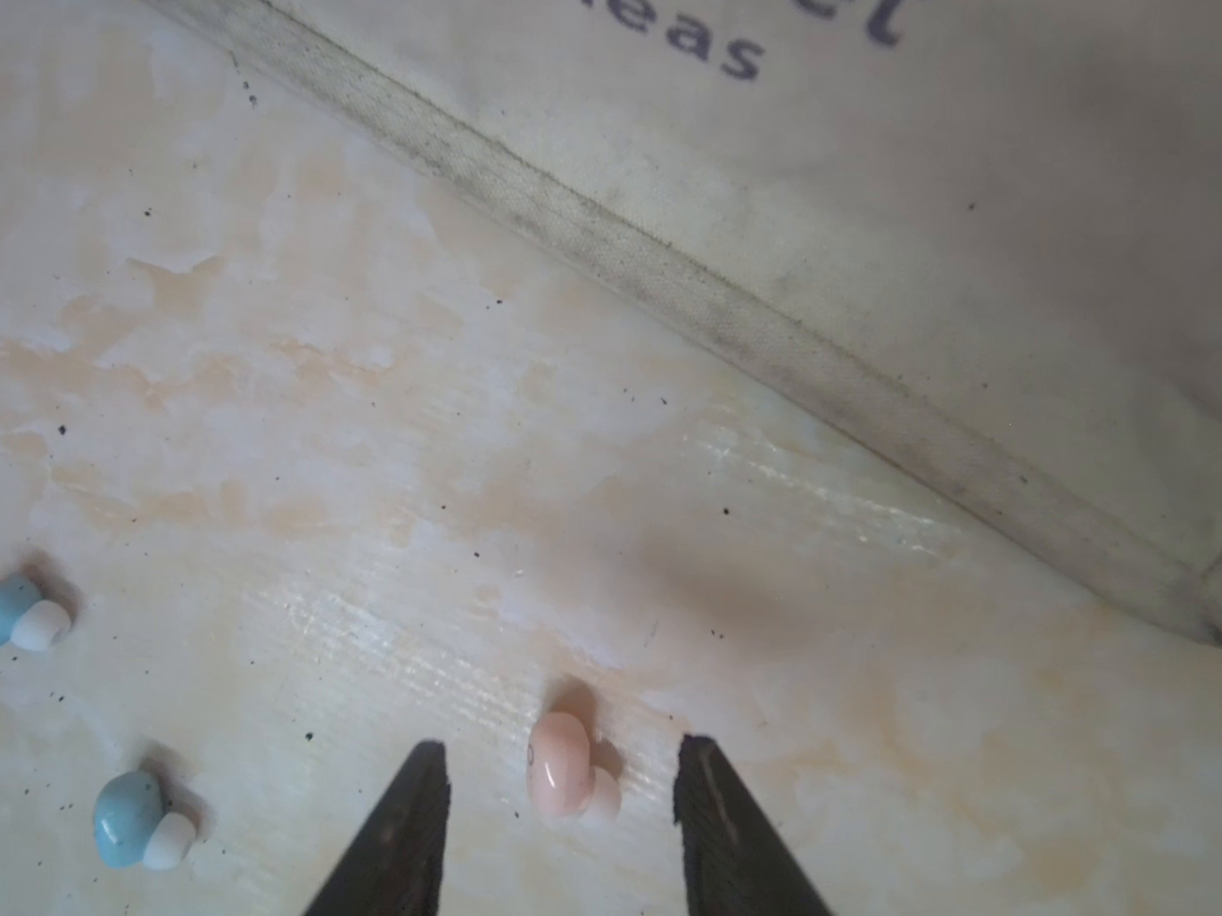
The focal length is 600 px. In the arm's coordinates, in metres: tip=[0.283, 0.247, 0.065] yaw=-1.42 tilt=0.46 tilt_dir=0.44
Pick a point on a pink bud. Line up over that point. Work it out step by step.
Pink bud: at (563, 767)
Spot straight below the gripper: (590, 649)
Gap right in the picture ≈ -0.006 m
Gap up in the picture ≈ -0.024 m
Picture right, in the arm's axes = (cos(yaw), sin(yaw)) = (cos(-1.42), sin(-1.42)) = (0.150, -0.989)
Picture up, in the arm's axes = (-sin(yaw), cos(yaw)) = (0.989, 0.150)
Move = gap right · picture right + gap up · picture up = -0.006 · (0.150, -0.989) + (-0.024) · (0.989, 0.150) = (-0.025, 0.002) m
Target = tip + move = (0.283, 0.247) + (-0.025, 0.002) = (0.258, 0.249) m
Length of the move = √((-0.025)² + 0.002²) = 0.025 m
Lined up before moving (within 0.02 m)? 0.025 ≥ 0.02, so no
